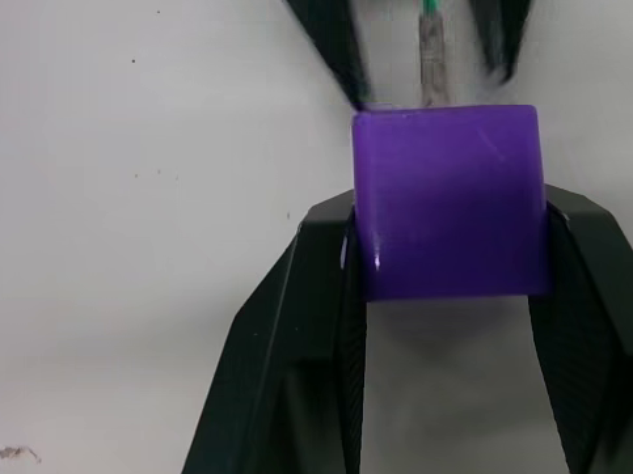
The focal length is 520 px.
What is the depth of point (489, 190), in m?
0.077
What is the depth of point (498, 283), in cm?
7.6
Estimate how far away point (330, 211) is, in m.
0.081
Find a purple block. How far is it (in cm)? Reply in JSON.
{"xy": [451, 199], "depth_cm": 7.7}
